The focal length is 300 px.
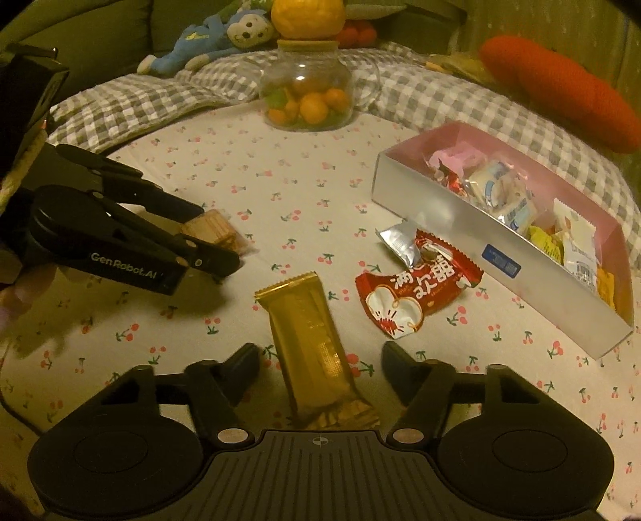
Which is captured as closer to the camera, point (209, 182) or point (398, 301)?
point (398, 301)

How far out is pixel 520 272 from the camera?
18.6cm

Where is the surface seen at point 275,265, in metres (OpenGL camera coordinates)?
(-0.033, 0.007, -0.211)

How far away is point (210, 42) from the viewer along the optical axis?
491mm

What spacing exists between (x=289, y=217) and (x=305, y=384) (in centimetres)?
15.4

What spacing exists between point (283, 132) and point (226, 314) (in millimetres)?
287

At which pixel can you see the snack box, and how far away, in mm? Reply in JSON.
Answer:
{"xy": [501, 257], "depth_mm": 193}

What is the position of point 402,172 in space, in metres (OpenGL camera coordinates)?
(0.064, 0.083, -0.222)

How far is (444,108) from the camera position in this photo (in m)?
0.348

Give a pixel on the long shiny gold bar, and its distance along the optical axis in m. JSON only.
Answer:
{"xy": [315, 347], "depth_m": 0.142}

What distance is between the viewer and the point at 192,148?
1.104 ft

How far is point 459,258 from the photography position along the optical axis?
0.165m

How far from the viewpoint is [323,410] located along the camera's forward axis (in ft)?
0.396

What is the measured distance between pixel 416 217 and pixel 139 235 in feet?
0.668

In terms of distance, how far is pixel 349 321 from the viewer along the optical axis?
0.592 feet

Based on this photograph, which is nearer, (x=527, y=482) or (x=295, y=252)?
(x=527, y=482)

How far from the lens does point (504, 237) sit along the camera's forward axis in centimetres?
18.4

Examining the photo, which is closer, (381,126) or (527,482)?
(527,482)

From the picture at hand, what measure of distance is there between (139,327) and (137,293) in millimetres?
31
